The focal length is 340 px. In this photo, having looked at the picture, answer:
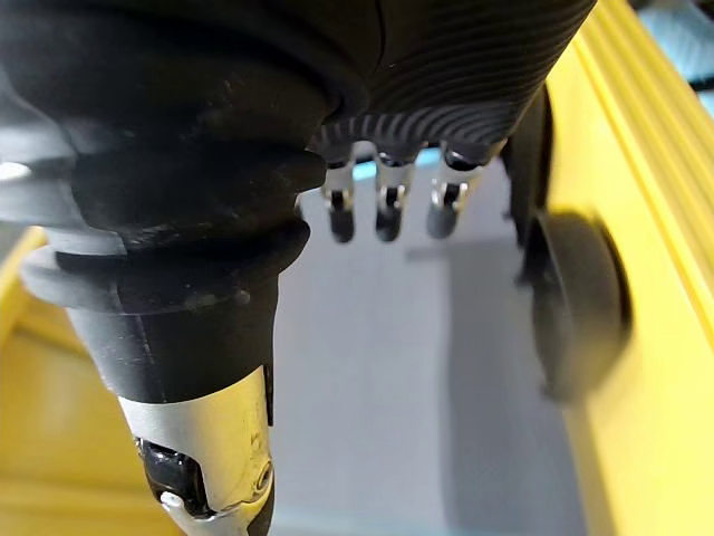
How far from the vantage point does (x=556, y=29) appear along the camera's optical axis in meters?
0.06

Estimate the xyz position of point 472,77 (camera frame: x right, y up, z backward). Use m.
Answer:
(0.025, 0.043, -0.071)

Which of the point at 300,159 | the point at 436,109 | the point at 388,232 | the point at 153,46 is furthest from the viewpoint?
the point at 388,232

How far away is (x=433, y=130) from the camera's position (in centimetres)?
8.8

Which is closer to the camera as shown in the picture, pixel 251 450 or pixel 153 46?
pixel 153 46

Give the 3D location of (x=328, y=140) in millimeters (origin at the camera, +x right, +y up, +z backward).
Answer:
(-6, 40, -95)

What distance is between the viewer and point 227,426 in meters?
0.07

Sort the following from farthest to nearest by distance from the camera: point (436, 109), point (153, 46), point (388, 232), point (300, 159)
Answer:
point (388, 232)
point (436, 109)
point (300, 159)
point (153, 46)

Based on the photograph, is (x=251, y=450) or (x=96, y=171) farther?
(x=251, y=450)

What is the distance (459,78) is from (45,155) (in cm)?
7.3

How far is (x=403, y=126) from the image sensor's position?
8.6cm

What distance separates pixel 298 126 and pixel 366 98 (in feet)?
0.06

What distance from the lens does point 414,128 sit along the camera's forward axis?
0.09 metres

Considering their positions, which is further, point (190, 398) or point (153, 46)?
point (190, 398)

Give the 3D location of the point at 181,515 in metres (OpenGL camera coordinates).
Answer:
(-0.039, -0.054, -0.078)

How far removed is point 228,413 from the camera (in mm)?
70

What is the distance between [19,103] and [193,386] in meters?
0.05

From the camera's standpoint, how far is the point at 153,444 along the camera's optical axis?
0.227 feet

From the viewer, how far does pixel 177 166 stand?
45 millimetres

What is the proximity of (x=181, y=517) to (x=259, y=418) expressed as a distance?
0.03 m

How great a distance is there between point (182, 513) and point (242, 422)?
0.03m

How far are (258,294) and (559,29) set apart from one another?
0.07 meters

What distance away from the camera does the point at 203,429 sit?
2.72 inches
